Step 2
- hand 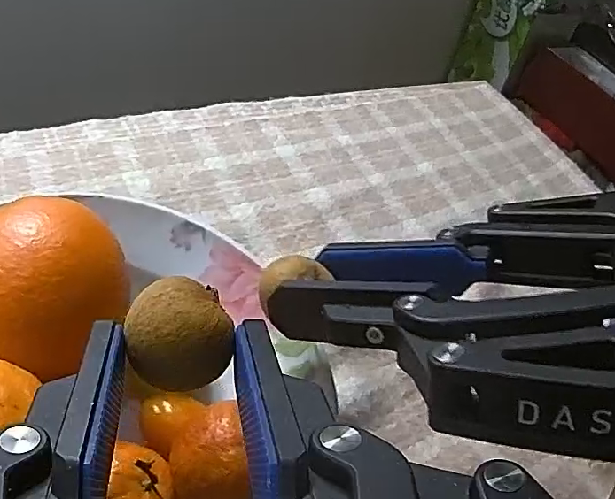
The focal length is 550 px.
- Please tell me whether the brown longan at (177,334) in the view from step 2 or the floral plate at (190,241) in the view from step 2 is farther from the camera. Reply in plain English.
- As for the brown longan at (177,334) in the view from step 2 and the floral plate at (190,241) in the view from step 2, the farther away is the floral plate.
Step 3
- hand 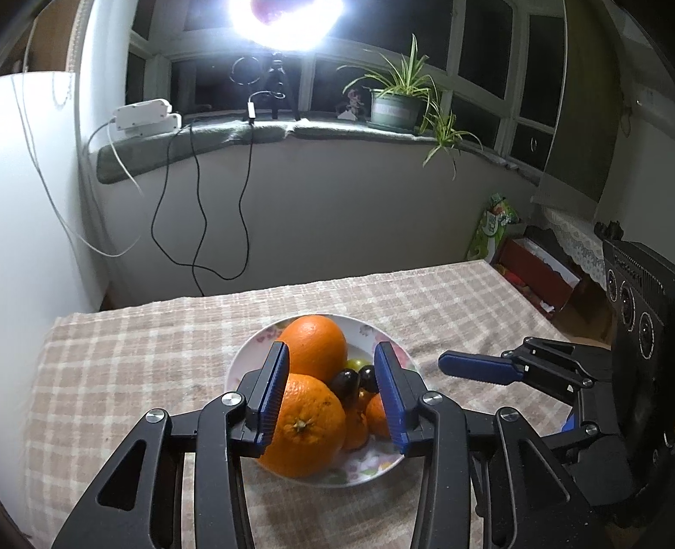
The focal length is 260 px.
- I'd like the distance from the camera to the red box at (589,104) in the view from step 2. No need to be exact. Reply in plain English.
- The red box at (589,104) in the view from step 2 lies at roughly 0.77 m from the camera.
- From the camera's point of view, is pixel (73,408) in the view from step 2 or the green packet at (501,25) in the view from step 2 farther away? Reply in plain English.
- Between the green packet at (501,25) in the view from step 2 and pixel (73,408) in the view from step 2, the one lying at greater depth is the green packet at (501,25) in the view from step 2.
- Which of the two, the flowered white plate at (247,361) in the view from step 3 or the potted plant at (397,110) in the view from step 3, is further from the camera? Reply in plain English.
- Of the two, the flowered white plate at (247,361) in the view from step 3 and the potted plant at (397,110) in the view from step 3, the farther is the potted plant.
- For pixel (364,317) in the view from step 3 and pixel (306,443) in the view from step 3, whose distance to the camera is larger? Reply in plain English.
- Between pixel (306,443) in the view from step 3 and pixel (364,317) in the view from step 3, the one that lies farther from the camera is pixel (364,317) in the view from step 3.
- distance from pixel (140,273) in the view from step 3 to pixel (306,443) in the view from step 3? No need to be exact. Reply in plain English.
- In the real scene, pixel (140,273) in the view from step 3 and pixel (306,443) in the view from step 3 are separated by 0.59 m, point to point.
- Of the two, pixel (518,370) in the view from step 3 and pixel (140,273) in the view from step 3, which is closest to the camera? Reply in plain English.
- The nearer to the camera, of pixel (518,370) in the view from step 3 and pixel (140,273) in the view from step 3, is pixel (518,370) in the view from step 3.
